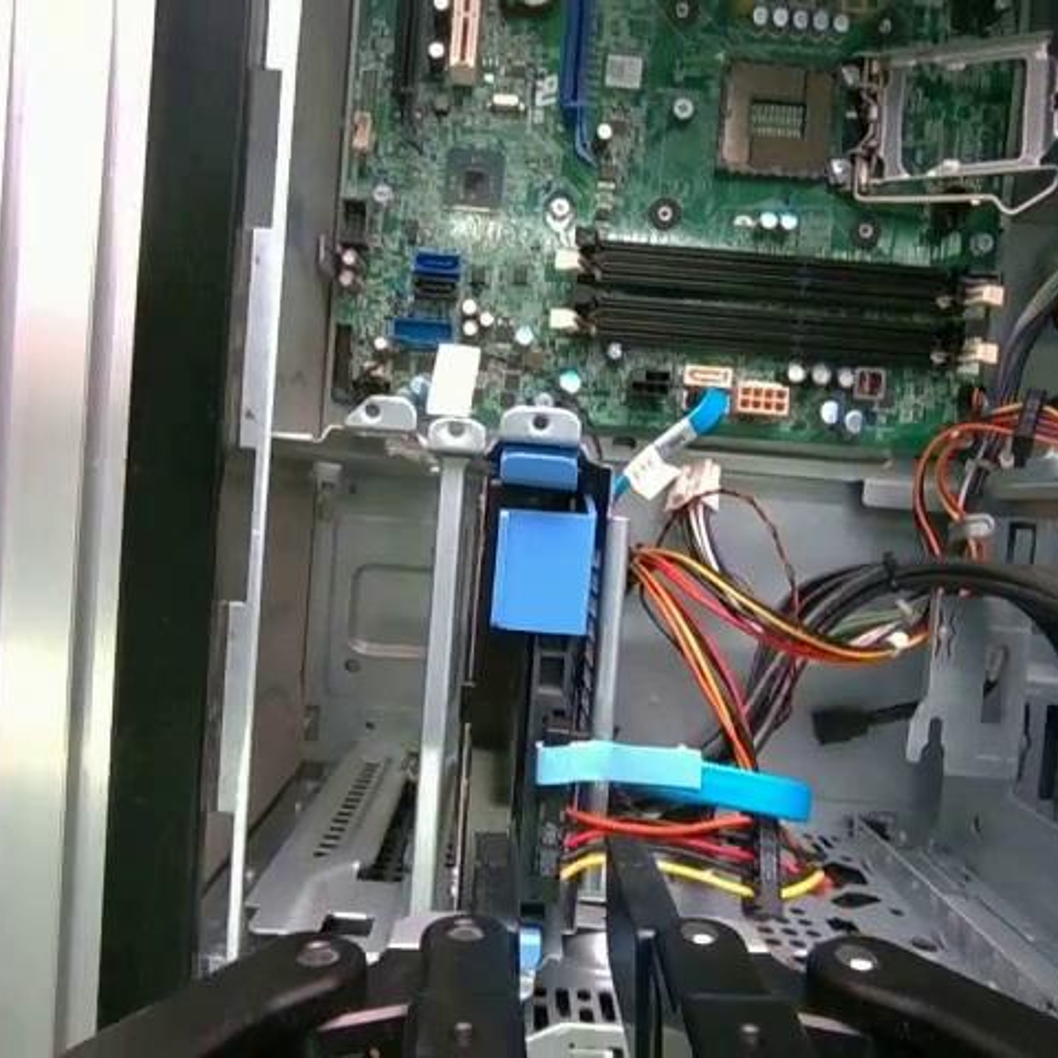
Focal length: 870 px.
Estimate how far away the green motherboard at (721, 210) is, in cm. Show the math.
Real size ≈ 24.4 cm
Opposite edges: (344, 181), (999, 232)
Apparent size = sqrt((999 - 344)^2 + (232 - 181)^2) = 657 px
Distance = focal length * real size / apparent size = 870 * 24.4 / 657 = 32.3 cm
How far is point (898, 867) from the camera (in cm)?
29.7
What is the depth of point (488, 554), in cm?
19.2
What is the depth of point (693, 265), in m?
0.32
